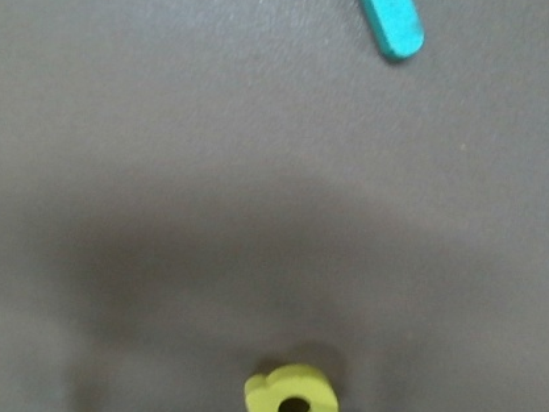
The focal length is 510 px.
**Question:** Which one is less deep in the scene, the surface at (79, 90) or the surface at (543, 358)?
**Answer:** the surface at (79, 90)

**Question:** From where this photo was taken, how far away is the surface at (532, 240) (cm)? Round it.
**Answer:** 14cm

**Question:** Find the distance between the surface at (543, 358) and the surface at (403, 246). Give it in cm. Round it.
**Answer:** 6cm

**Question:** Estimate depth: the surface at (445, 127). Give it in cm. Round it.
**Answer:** 14cm

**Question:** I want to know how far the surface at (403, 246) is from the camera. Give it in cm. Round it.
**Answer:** 14cm

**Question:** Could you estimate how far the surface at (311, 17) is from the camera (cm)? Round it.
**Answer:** 13cm

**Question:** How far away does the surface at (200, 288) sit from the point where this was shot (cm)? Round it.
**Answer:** 14cm

